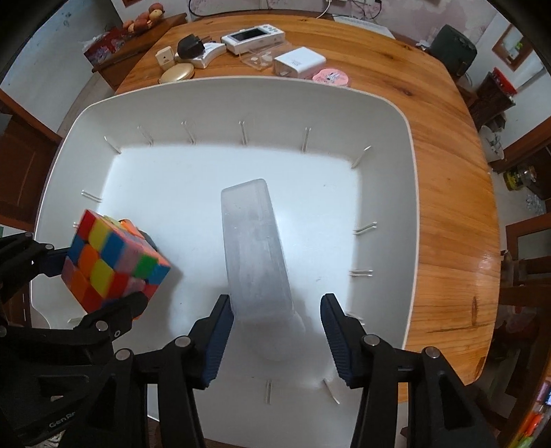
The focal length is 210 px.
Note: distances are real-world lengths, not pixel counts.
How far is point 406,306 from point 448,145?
256mm

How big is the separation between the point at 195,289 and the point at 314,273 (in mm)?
105

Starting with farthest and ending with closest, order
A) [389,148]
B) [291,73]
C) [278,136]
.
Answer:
1. [291,73]
2. [278,136]
3. [389,148]

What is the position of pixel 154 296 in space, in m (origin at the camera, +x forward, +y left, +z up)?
(0.171, 0.114, -0.066)

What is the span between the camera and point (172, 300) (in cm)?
17.0

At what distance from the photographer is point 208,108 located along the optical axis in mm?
158

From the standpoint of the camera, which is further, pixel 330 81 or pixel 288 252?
pixel 330 81

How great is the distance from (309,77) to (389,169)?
164 mm

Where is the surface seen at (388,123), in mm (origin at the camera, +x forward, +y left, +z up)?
(131, -83, 77)

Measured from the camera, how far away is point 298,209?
187 mm

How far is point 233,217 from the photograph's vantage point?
0.415 feet

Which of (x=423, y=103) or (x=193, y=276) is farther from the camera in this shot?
(x=423, y=103)

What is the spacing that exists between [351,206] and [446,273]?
133mm

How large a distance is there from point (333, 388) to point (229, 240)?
0.149 metres

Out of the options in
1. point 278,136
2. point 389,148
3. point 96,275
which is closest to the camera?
point 96,275

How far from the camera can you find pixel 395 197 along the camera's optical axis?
0.127 meters

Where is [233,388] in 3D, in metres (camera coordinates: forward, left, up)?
(0.133, 0.035, -0.131)

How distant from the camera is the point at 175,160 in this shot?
0.201m

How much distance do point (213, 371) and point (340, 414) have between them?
112mm

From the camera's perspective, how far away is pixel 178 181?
0.195m

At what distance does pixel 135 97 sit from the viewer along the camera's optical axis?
0.136 meters

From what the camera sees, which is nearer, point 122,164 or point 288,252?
point 288,252

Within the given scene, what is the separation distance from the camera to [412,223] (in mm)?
104
